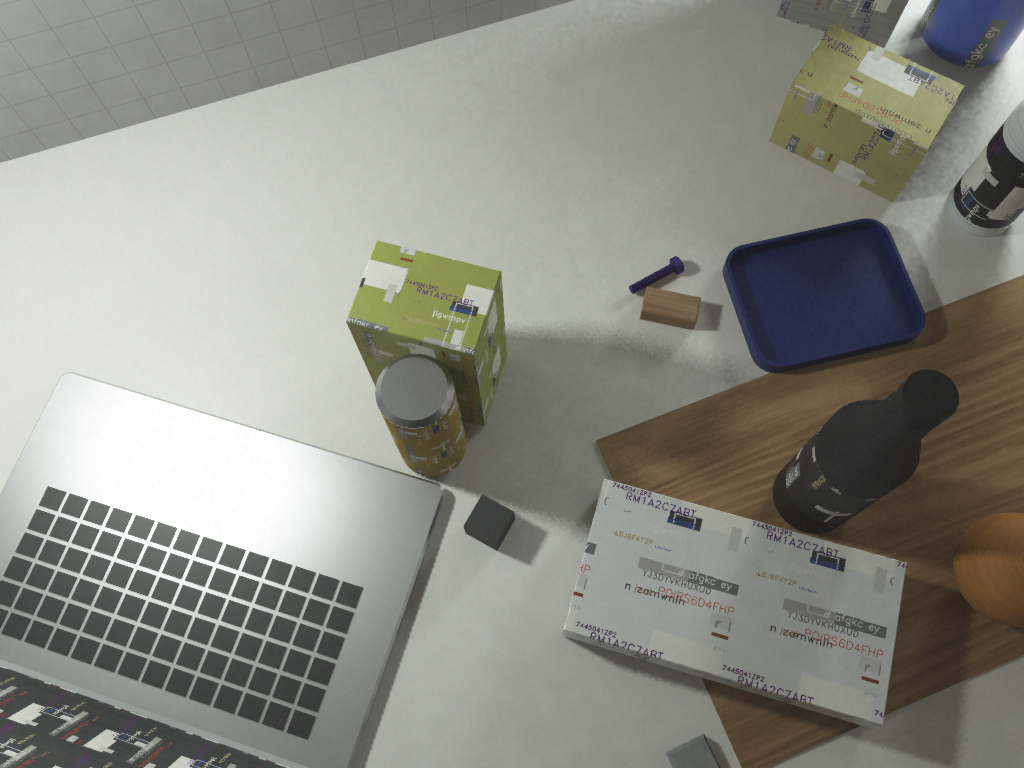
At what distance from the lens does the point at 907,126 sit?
748 millimetres

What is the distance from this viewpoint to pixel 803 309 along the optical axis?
0.78 m

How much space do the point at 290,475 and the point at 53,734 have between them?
0.23m

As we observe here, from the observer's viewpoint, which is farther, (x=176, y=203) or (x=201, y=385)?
(x=176, y=203)

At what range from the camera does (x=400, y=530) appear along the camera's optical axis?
0.71m

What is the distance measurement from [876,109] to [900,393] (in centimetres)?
34.2

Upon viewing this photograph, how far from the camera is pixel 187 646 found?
2.239 feet

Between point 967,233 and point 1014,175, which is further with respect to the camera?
point 967,233

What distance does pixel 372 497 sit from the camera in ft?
2.36

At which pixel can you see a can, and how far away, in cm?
(422, 414), 61.4 cm

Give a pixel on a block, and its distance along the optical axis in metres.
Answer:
[489, 522], 0.695 metres

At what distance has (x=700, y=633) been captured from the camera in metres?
0.65

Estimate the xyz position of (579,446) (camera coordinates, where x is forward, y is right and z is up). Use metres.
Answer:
(0.743, 0.054, -0.050)

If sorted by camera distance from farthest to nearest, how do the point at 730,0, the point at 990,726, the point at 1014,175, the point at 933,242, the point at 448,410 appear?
the point at 730,0, the point at 933,242, the point at 1014,175, the point at 990,726, the point at 448,410

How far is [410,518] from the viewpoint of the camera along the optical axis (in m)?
0.71

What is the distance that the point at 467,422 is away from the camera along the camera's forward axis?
2.467ft

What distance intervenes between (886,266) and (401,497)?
44.8 cm

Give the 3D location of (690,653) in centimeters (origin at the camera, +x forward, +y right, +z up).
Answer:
(64.7, 12.4, -18.7)

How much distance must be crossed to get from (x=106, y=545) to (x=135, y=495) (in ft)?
0.14
